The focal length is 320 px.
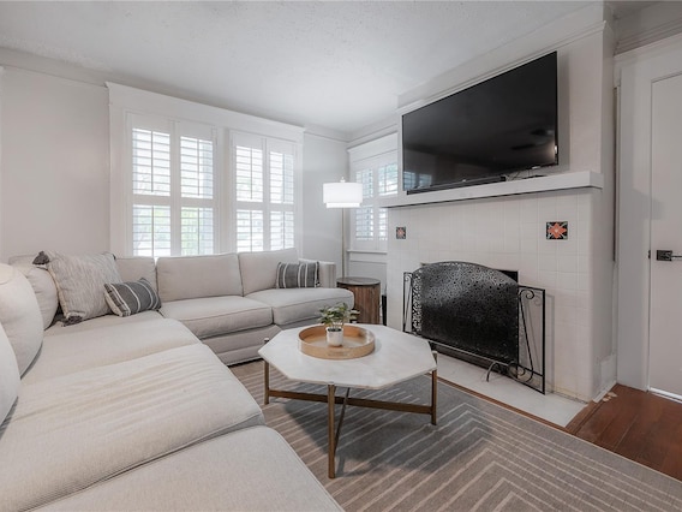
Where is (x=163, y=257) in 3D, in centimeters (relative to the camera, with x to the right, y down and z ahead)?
(-163, 2, 290)

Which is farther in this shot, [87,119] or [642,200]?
[87,119]

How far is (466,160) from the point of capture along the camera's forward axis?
2.67 meters

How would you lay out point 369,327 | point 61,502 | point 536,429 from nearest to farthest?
point 61,502, point 536,429, point 369,327

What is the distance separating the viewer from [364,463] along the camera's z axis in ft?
4.77

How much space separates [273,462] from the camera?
83cm

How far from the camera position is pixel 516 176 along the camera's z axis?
8.15ft

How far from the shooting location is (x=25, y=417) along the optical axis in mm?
964

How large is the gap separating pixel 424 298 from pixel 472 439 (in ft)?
4.52

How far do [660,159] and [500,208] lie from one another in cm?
93

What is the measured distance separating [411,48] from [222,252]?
2.60 m

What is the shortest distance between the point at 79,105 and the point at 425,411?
11.7 feet

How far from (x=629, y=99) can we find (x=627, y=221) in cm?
80

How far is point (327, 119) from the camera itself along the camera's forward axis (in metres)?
4.07

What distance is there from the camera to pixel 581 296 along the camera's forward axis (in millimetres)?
2116

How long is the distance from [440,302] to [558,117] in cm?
156

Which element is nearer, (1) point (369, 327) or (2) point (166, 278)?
(1) point (369, 327)

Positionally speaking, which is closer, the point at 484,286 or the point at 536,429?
the point at 536,429

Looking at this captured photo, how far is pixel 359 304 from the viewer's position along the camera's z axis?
345 cm

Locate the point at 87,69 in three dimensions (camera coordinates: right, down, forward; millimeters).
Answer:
(-2219, -1627, 2711)

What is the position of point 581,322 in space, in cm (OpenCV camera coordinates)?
(150, 42, 212)

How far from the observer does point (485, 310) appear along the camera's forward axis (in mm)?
2450

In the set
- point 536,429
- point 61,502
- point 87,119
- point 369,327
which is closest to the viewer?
point 61,502
